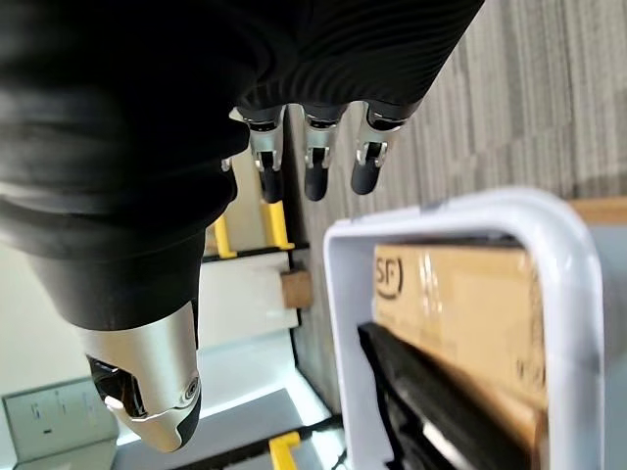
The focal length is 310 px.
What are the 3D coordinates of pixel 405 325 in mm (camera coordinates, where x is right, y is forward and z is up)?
(130, 380, -92)

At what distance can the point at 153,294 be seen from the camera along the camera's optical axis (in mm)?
65

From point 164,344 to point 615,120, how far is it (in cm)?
65.2

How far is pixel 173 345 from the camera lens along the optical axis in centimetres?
7.6

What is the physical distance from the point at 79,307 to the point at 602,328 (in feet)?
0.778

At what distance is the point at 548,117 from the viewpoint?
527mm

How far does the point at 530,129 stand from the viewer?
557mm

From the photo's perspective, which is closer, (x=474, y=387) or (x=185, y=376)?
(x=185, y=376)

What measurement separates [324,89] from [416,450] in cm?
46.8

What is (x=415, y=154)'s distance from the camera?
0.824 m

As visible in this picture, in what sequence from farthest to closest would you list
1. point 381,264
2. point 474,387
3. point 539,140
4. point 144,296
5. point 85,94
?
point 539,140
point 381,264
point 474,387
point 144,296
point 85,94

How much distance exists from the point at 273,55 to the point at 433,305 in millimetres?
322

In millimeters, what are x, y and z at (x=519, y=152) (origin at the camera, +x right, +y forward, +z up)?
(411, 579, 183)

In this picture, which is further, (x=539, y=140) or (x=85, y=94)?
(x=539, y=140)

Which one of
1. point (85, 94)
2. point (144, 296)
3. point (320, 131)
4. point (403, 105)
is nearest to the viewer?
point (85, 94)

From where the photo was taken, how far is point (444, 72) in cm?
70.7

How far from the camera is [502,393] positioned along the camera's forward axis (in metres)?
0.275

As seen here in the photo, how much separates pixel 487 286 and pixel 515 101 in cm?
49.6

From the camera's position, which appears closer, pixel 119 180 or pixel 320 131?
pixel 119 180

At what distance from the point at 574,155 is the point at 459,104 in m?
0.263

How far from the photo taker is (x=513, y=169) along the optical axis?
0.594 m

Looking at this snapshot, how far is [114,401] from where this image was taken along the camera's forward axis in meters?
0.078

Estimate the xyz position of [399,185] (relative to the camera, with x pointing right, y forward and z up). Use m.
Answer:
(0.290, 0.895, 0.187)
